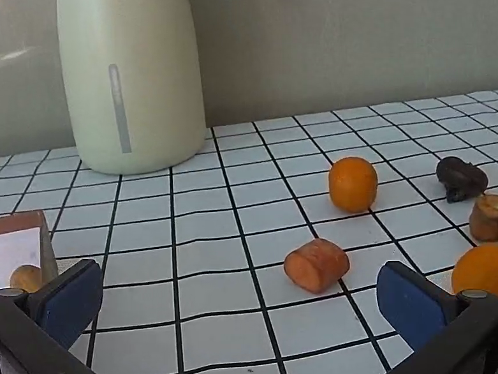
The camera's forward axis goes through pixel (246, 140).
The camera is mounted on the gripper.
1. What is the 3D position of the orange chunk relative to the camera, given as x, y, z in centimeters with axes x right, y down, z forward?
(4.0, 6.0, 24.6)
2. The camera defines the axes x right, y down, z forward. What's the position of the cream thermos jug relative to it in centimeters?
(-9.5, -10.4, 39.3)
